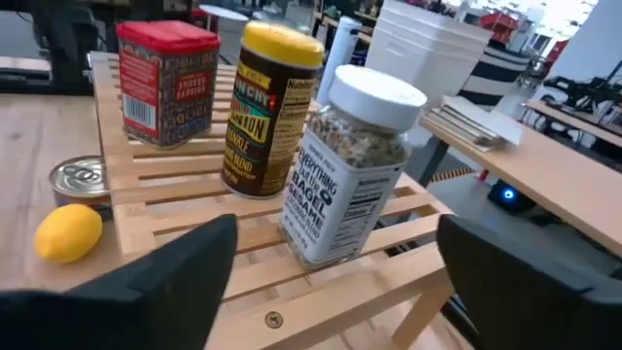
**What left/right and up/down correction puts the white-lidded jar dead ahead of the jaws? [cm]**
right 0.8 cm, then up 1.0 cm

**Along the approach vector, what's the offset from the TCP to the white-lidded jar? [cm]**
3.7 cm

